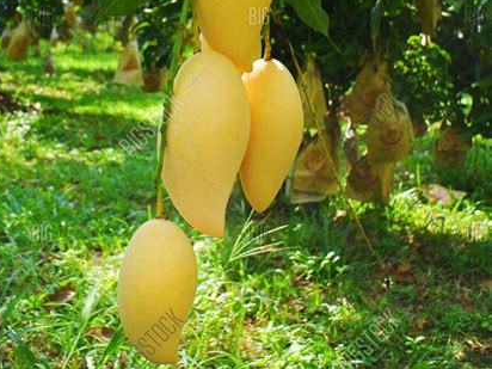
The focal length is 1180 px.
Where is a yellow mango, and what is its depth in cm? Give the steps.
Location: (205, 140)
Edge pixels: (201, 231), (210, 49)
Size in the image = √((210 − 201)² + (231 − 49)²) = 182 px
Actual size ≈ 14.2 cm
Distance = focal length × actual size / size in the image = 1180 × 14.2 / 182 = 92.1 cm
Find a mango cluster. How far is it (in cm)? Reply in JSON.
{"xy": [215, 125], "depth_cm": 90.9}
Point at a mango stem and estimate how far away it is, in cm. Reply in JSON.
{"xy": [188, 0], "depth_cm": 92.4}
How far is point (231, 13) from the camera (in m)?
0.941
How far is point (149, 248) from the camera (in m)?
0.937
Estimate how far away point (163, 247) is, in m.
0.935
